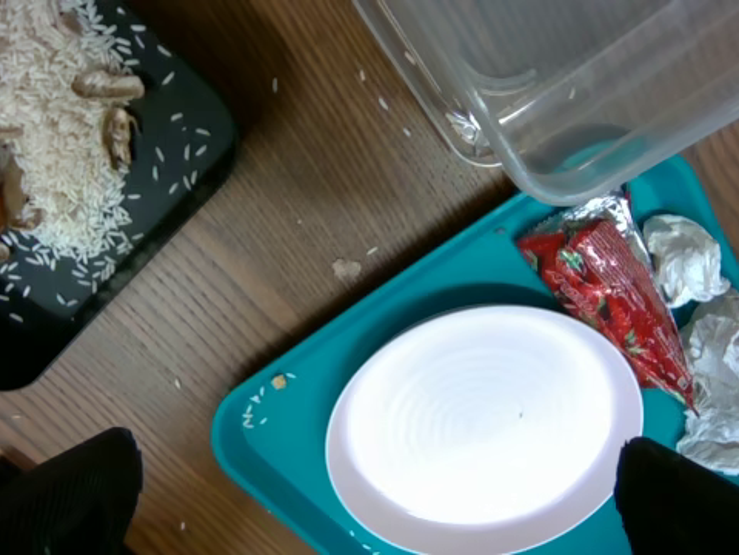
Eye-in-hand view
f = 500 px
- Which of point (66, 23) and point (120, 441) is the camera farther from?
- point (66, 23)
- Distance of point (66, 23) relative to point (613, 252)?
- 0.267 m
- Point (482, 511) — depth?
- 0.330 m
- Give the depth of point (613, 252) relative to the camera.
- 0.241 m
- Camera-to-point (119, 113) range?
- 0.229 m
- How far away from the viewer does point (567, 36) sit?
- 0.227 m
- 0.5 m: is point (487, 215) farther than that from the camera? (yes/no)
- no
